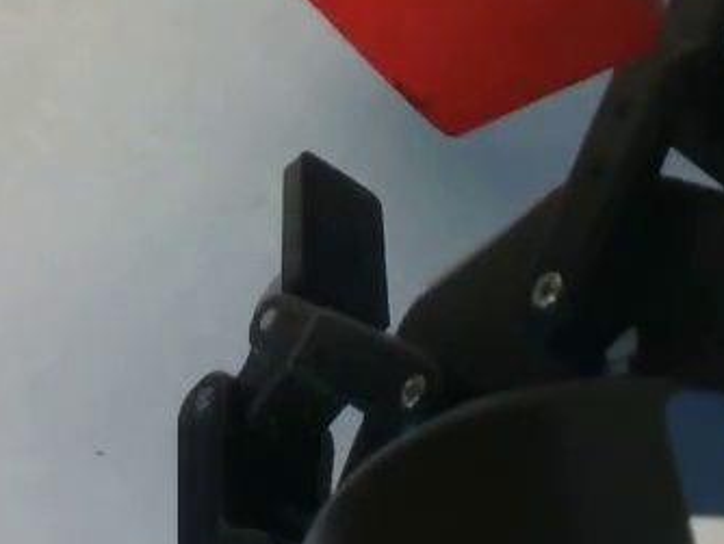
From the camera, how far is pixel (x=473, y=232)?
a) 35.4 centimetres b) 67.8 centimetres
-> a) 35.4 centimetres
How far is pixel (x=334, y=59) from where the picture was taken?
a) 56.9 centimetres b) 30.4 centimetres
-> b) 30.4 centimetres
what is distance between pixel (x=87, y=488) and pixel (x=627, y=7)
a) 32.4 centimetres b) 69.1 centimetres c) 147.6 centimetres d) 315.0 centimetres
-> a) 32.4 centimetres
Find the depth of pixel (x=128, y=350).
a) 155.8 centimetres b) 79.4 centimetres c) 40.5 centimetres
-> c) 40.5 centimetres
what is distance of pixel (x=235, y=33) to the camera
a) 15.7 centimetres b) 29.9 centimetres c) 8.2 centimetres
-> b) 29.9 centimetres
Please tell me whether pixel (x=87, y=488) or pixel (x=189, y=83) is farther from the camera.
a) pixel (x=189, y=83) b) pixel (x=87, y=488)
-> b) pixel (x=87, y=488)
Estimate the distance between the camera and pixel (x=627, y=7).
a) 12.2 centimetres b) 21.4 centimetres
-> b) 21.4 centimetres
Checking: how far is pixel (x=235, y=33) from pixel (x=473, y=232)?
a) 5.8 centimetres b) 9.2 centimetres
-> b) 9.2 centimetres
